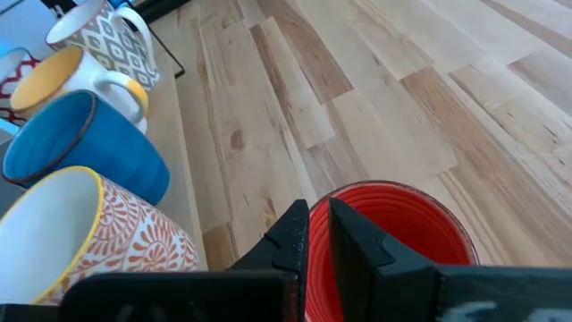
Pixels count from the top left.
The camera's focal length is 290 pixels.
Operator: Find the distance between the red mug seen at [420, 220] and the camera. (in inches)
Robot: 6.1 inches.
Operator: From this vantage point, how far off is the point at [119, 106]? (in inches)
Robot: 11.7 inches.
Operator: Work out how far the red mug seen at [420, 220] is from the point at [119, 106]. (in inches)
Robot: 11.8 inches.
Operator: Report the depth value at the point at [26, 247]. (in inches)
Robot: 7.1 inches.
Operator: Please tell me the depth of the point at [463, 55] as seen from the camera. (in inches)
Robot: 12.2 inches.
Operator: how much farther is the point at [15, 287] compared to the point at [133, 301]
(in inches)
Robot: 5.2 inches.
